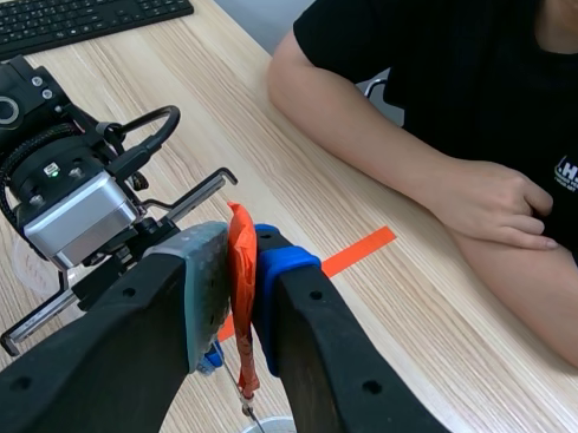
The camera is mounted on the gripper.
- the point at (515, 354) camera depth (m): 0.475
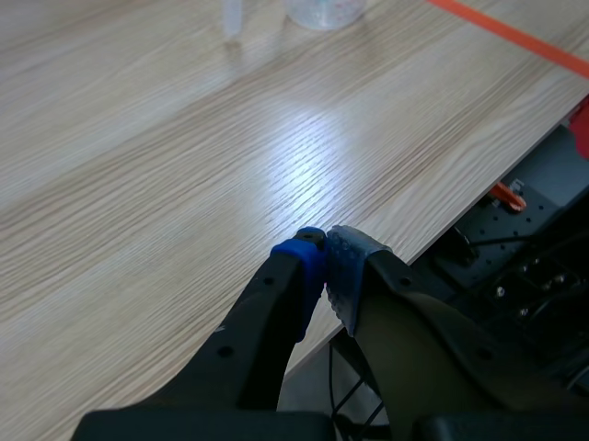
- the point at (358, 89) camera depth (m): 0.289
